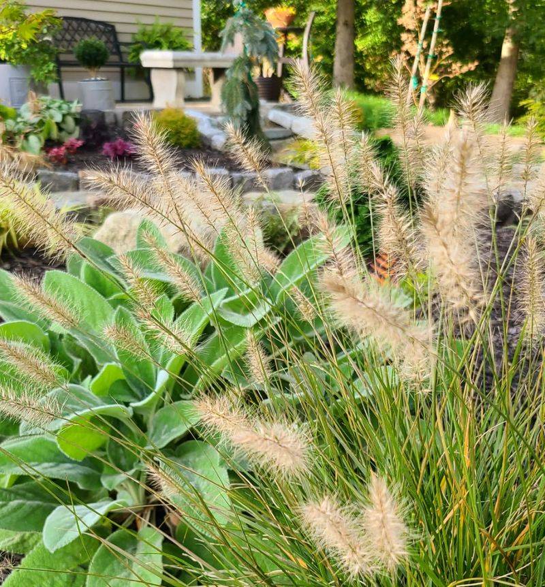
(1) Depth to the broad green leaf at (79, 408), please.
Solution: 1.3 m
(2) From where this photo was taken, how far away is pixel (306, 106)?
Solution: 1.2 m
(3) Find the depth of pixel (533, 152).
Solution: 1.3 m
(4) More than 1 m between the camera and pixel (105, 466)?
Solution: yes
